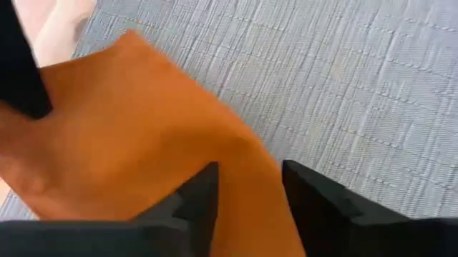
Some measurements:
Right now, the orange napkin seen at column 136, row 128 is 0.086m from the gripper tips.
